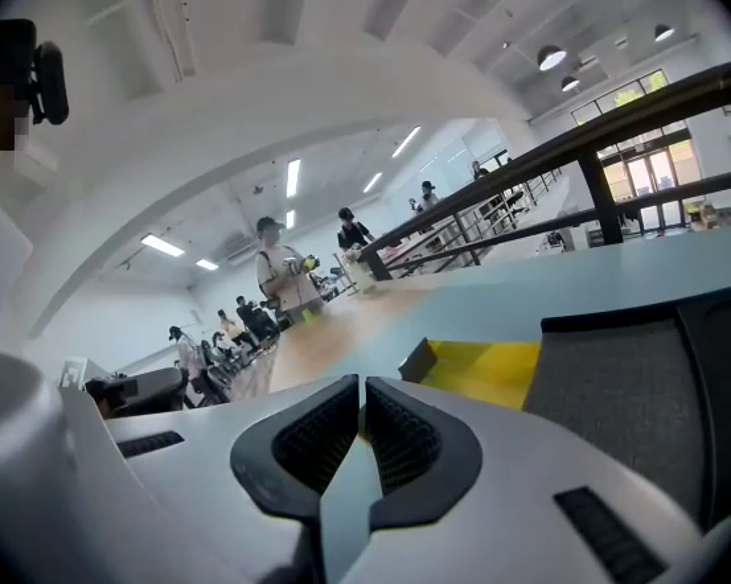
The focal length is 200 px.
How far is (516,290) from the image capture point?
0.40m

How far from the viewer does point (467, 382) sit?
0.26m

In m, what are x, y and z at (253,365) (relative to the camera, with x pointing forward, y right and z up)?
(4.266, -2.657, -1.775)

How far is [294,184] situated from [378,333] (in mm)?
3759

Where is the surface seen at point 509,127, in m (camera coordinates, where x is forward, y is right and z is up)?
(3.125, 3.315, 3.680)

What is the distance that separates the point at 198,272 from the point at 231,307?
146.1cm

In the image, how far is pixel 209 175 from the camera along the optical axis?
3.801 ft

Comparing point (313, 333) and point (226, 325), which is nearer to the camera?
point (313, 333)

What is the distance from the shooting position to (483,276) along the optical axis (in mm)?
556

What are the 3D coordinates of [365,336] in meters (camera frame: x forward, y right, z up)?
(0.662, 0.000, -0.149)

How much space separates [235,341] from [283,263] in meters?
4.44

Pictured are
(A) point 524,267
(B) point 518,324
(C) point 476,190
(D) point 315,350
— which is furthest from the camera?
(D) point 315,350

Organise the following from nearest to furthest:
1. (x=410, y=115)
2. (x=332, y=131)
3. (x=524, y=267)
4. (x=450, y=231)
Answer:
1. (x=524, y=267)
2. (x=332, y=131)
3. (x=410, y=115)
4. (x=450, y=231)

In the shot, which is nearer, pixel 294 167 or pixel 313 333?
pixel 313 333

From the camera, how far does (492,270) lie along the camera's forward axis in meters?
0.56

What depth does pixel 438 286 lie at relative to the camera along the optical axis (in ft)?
2.32

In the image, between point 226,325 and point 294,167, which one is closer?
point 294,167

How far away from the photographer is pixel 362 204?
18.354ft

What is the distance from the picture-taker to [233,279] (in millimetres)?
4982

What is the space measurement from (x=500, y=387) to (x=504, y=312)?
0.641ft

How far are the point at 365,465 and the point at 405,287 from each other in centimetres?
77.3

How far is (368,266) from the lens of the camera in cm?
164.4

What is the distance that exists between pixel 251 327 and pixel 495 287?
17.674 feet
